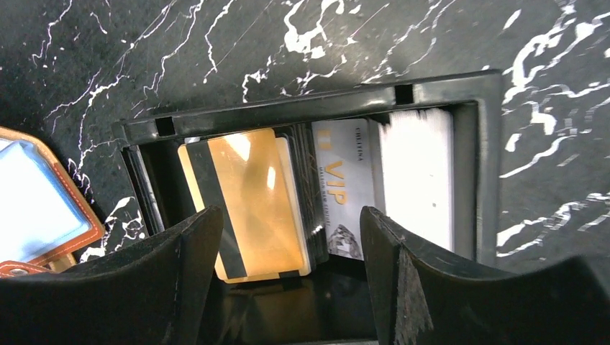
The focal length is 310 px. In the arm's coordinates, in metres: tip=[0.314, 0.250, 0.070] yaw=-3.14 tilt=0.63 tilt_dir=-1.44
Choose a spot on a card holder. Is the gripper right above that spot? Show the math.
Card holder: at (62, 242)
Going straight down, the gripper lands at: (295, 195)
Gap right in the image ~ -0.165 m
Gap up in the image ~ -0.045 m
Image right, in the arm's axes = (cos(yaw), sin(yaw)) = (cos(-3.14), sin(-3.14)) = (-1.000, -0.002)
Image up, in the arm's axes = (-sin(yaw), cos(yaw)) = (0.002, -1.000)
Move = gap right * image right + gap up * image up = -0.165 * (-1.000, -0.002) + (-0.045) * (0.002, -1.000) = (0.165, 0.045) m
New position = tip + move = (0.314, 0.250) + (0.165, 0.045) = (0.479, 0.295) m
Length of the move = sqrt(0.165**2 + 0.045**2) = 0.171 m
Lined up (within 0.02 m)? 0.171 >= 0.02, so no
